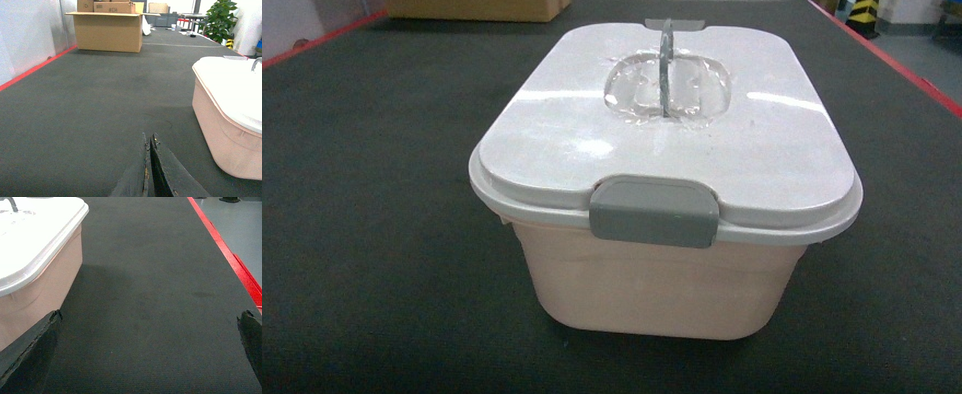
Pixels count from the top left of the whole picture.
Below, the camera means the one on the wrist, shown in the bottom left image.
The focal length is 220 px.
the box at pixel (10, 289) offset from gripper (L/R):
Left by 13.6 centimeters.
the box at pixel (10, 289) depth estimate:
23.3 centimeters.
